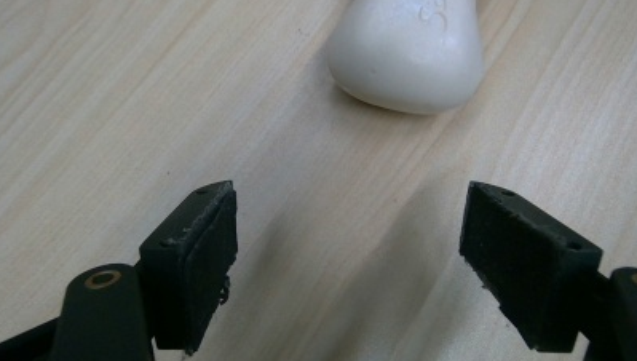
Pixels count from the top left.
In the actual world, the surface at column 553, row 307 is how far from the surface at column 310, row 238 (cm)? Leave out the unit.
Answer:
7.7
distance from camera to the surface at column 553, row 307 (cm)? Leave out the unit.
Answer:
6.6
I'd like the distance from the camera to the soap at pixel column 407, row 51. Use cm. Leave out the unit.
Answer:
10.7
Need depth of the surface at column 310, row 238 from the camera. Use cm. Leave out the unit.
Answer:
12.6
